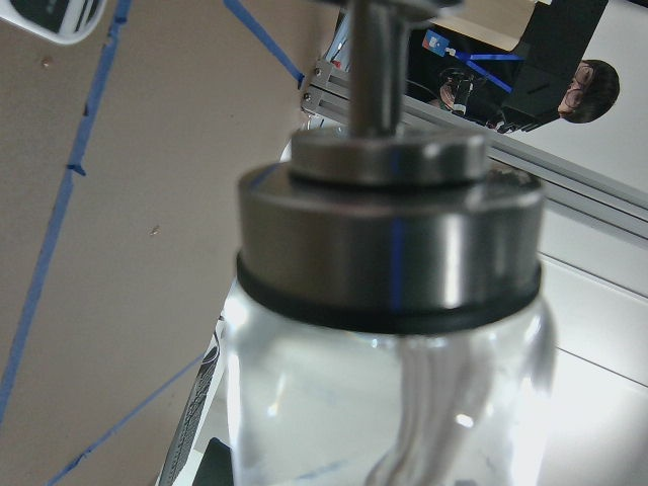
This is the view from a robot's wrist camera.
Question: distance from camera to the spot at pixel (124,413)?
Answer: Around 47.1 centimetres.

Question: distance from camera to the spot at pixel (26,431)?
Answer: Somewhere near 31.1 centimetres.

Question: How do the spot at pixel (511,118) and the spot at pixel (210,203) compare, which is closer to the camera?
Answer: The nearer one is the spot at pixel (210,203).

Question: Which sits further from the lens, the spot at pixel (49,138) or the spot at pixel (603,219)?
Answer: I think the spot at pixel (603,219).

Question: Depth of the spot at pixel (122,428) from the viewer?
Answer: About 48.6 centimetres.

